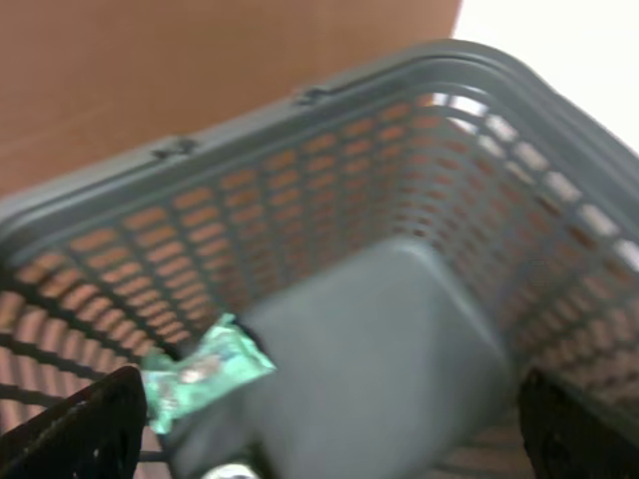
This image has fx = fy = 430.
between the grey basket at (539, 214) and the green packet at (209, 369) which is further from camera Looks like the green packet.
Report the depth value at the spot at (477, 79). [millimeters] 341 mm, roughly.
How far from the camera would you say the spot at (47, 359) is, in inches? 11.8 in from the camera.
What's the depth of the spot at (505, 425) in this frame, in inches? 15.9 in or so.
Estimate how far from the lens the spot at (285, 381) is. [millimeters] The depth is 451 mm.
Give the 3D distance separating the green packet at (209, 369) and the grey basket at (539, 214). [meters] Straight line: 0.335 m.
